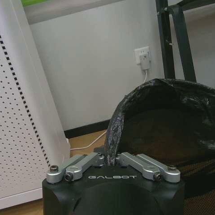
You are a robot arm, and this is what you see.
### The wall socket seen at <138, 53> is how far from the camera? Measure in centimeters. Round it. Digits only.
101

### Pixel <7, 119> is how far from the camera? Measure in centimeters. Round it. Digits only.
49

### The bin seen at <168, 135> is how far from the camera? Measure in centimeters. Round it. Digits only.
29

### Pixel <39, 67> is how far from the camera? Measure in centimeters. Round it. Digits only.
68

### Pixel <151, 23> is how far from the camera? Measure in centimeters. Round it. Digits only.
98

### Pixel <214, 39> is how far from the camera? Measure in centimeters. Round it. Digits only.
105

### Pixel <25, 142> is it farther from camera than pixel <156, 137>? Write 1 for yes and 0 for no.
1

